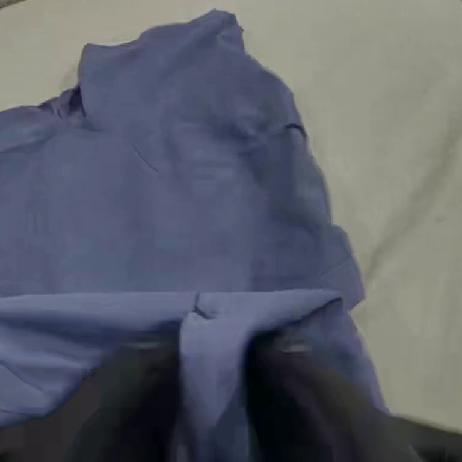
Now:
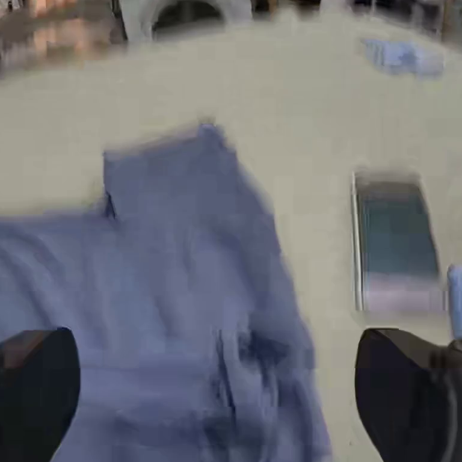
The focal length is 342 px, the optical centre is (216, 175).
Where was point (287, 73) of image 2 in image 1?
[374, 19]
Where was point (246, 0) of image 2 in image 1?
out of view
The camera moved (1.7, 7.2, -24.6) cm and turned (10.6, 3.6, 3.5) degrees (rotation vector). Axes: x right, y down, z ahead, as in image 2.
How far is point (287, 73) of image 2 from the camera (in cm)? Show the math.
In image 1: (374, 19)
Lens distortion: too large to triangulate
Depth ≈ 63.8 cm
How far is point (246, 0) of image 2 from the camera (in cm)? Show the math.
In image 1: out of view, so can't triangulate
Depth ≈ 142.8 cm
